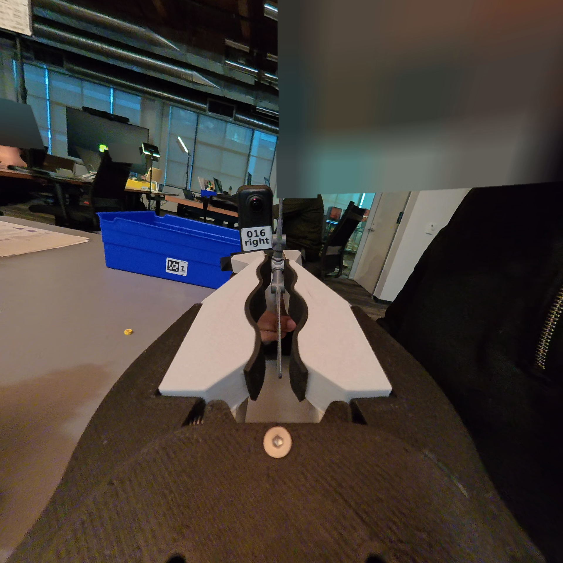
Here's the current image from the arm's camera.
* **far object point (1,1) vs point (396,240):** Point (396,240).
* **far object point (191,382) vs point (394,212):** Point (394,212).
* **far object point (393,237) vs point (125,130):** Point (125,130).
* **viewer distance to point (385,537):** 0.04 meters.
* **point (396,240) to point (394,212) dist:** 0.54 meters.
